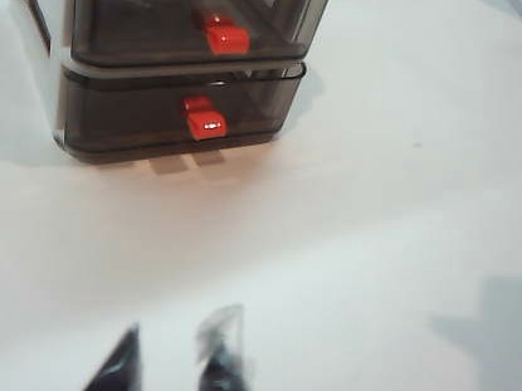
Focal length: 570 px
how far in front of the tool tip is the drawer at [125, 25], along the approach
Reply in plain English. 17.7 cm forward.
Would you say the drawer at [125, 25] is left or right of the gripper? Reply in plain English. Confirmed: left.
